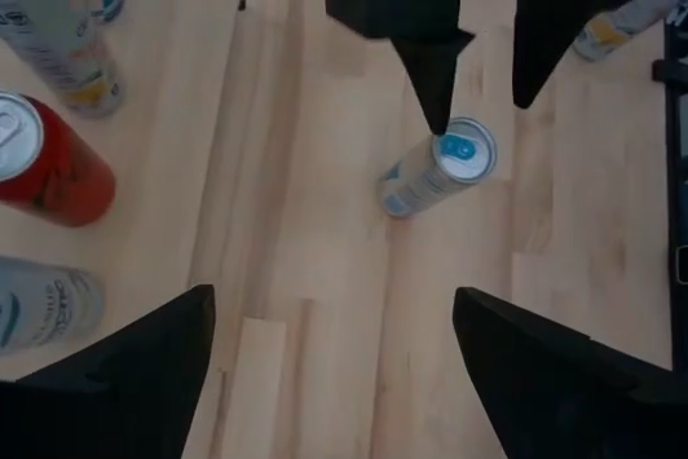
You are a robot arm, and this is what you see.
<question>What is the projected distance from the fingertips to the can seen at (x=16, y=154) along the approach direction? I need it in centimeters.</question>
<answer>13.7 centimetres.</answer>
<question>need to line up on the can seen at (x=16, y=154), how much each way
I need it in centimeters.</question>
<answer>17.4 centimetres to the left; 2.0 centimetres up.</answer>
